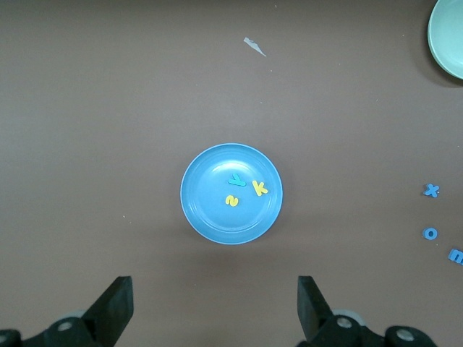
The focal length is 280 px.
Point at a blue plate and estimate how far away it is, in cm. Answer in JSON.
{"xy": [230, 188], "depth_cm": 55.7}
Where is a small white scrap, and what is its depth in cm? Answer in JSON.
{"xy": [253, 45], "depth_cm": 54.8}
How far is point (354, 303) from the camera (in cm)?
57.8
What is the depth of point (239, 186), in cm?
55.7
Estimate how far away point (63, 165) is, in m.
0.562
